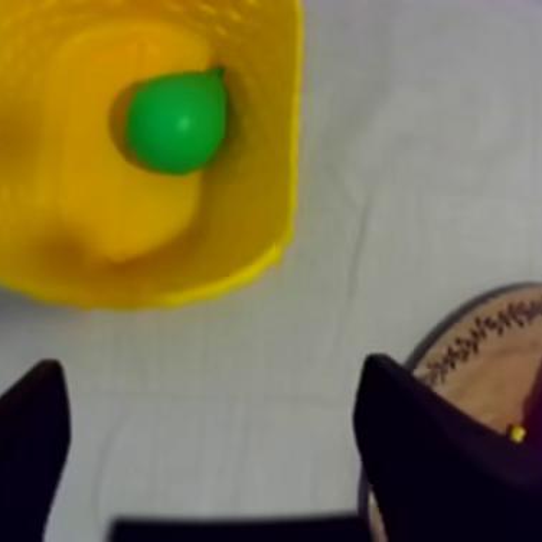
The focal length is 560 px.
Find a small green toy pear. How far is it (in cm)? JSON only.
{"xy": [176, 121], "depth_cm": 34.4}
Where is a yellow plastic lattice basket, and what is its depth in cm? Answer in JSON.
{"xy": [10, 245], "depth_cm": 31.1}
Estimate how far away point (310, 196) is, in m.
0.426
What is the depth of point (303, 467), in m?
0.415
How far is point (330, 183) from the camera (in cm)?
42.7
